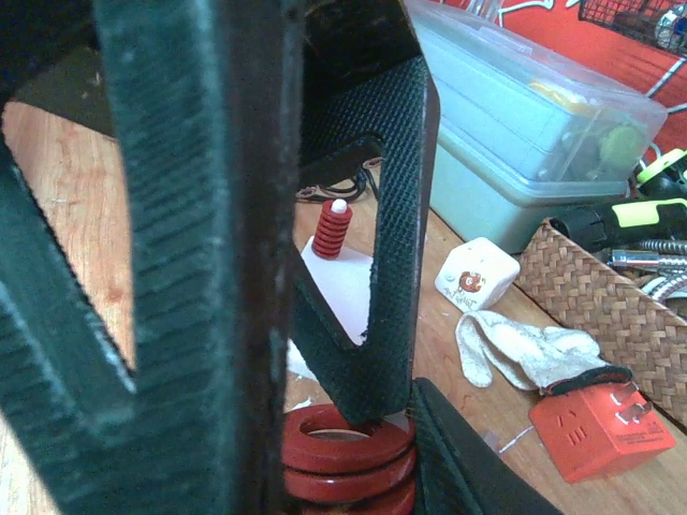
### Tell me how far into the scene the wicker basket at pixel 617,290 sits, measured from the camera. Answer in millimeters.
401 millimeters

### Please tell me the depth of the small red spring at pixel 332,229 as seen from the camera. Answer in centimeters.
39.5 centimeters

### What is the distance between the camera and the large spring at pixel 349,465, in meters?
0.069 meters

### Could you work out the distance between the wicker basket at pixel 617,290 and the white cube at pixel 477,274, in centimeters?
13.7 centimeters

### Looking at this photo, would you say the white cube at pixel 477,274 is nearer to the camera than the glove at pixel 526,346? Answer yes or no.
no

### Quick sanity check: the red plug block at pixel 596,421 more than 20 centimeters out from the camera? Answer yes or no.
yes

